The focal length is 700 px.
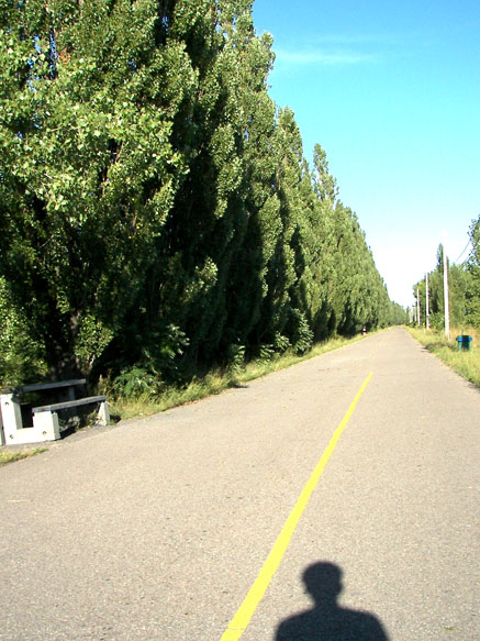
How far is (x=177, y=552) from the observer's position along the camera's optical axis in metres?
5.51

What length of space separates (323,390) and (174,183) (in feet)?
23.7

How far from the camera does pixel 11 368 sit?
1610 centimetres

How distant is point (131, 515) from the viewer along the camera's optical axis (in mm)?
6652

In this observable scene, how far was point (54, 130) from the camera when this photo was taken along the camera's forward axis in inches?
388

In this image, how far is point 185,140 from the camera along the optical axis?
16.5 metres

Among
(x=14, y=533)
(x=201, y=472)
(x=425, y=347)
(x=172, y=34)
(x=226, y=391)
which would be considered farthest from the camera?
(x=425, y=347)

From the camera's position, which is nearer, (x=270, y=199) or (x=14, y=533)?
(x=14, y=533)

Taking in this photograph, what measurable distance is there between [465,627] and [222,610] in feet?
4.75

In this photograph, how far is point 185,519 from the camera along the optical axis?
21.1ft

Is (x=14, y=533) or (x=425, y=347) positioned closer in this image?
(x=14, y=533)

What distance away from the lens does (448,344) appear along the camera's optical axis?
42409 mm

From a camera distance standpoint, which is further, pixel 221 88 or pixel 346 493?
pixel 221 88

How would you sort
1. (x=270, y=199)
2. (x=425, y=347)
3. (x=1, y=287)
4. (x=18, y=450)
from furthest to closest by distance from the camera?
(x=425, y=347) > (x=270, y=199) > (x=1, y=287) > (x=18, y=450)

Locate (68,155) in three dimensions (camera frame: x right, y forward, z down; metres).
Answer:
(-2.50, 10.21, -2.41)

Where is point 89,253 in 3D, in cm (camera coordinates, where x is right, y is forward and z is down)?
(-308, 1434, -138)

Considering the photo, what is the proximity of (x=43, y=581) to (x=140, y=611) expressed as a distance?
99cm

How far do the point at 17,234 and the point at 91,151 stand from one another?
3.64 m

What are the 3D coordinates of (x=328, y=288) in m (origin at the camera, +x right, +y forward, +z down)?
(5.99, 46.65, -2.15)

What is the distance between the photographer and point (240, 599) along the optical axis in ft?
14.9

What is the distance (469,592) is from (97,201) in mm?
10668

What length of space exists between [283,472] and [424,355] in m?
32.0

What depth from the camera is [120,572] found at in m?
5.12
